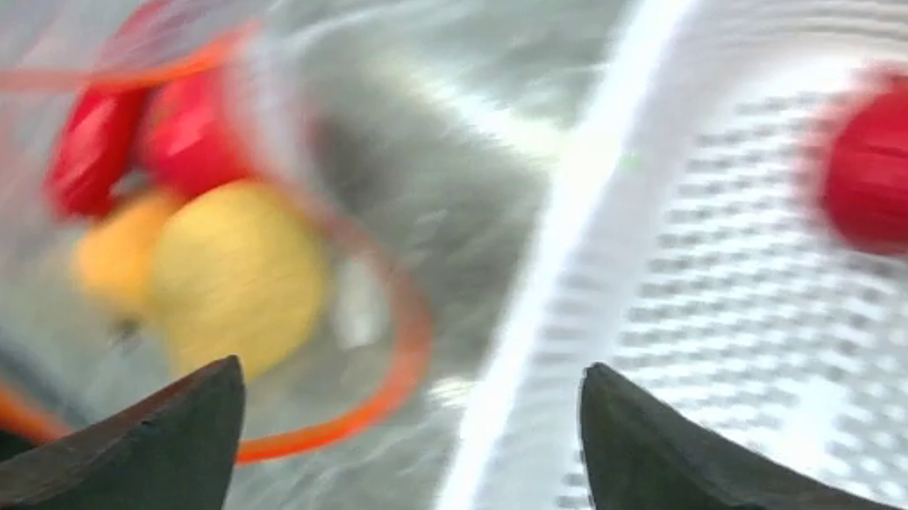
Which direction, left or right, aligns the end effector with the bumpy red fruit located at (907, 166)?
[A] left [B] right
[B] right
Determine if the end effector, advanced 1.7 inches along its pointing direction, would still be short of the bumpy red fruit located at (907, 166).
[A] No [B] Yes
[B] Yes
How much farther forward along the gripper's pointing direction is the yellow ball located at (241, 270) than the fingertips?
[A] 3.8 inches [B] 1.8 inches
[A] 3.8 inches
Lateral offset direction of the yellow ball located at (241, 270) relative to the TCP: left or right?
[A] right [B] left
[B] left
